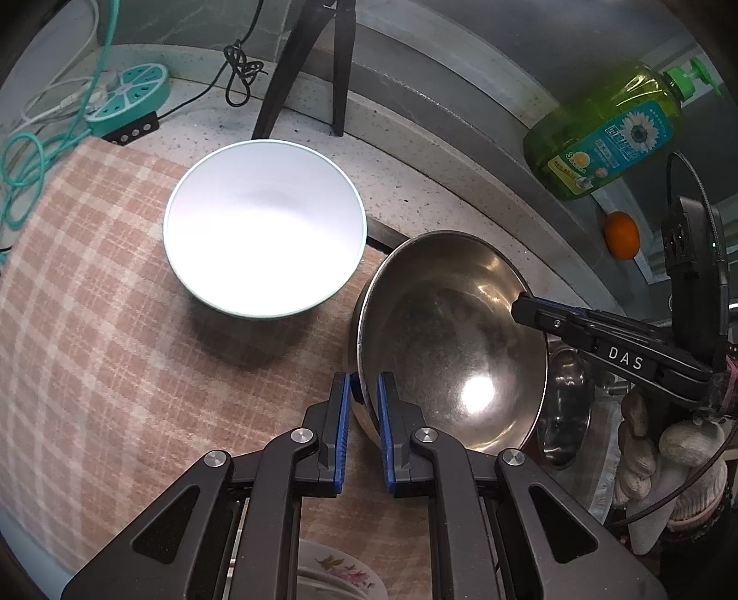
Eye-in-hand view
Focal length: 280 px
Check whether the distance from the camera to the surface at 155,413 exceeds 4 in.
yes
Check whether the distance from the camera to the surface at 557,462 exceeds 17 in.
no
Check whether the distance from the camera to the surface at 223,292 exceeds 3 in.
yes
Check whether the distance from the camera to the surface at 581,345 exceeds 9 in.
no
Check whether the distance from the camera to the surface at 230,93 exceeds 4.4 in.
yes
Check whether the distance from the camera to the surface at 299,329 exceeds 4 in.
yes
